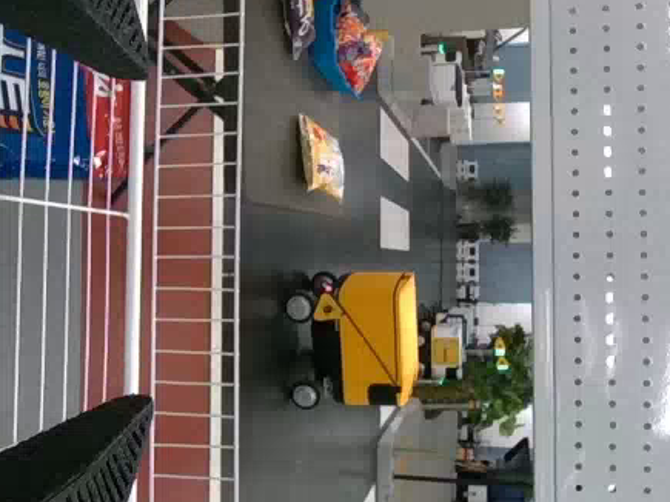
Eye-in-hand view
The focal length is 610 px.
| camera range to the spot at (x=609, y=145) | 44.8 centimetres |
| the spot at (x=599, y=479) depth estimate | 44.3 centimetres |
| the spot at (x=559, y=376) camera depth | 45.0 centimetres |
